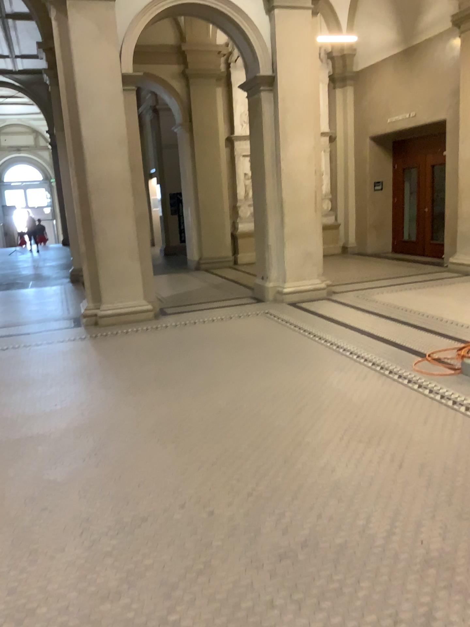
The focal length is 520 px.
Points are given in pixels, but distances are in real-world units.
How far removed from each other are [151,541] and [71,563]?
1.17 ft

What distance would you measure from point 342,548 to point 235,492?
68cm

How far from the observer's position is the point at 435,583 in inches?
81.1

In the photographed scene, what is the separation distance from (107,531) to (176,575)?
482mm

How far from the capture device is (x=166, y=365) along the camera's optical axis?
4.98m

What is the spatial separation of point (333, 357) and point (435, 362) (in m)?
0.90

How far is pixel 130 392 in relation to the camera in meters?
4.33

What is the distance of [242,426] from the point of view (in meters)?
3.58

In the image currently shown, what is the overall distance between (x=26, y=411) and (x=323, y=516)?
99.5 inches

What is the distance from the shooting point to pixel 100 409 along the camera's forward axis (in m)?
3.99

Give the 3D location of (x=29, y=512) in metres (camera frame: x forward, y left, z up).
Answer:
(2.68, 1.05, -1.05)

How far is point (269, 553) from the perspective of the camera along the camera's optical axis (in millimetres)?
2273

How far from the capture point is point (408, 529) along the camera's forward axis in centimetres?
238

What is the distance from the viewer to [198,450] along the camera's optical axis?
3.26 meters

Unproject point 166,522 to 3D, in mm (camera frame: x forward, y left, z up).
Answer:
(2543, 328, -1046)

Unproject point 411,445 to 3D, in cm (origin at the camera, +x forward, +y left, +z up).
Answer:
(316, -107, -84)

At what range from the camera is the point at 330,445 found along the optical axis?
3.23 m
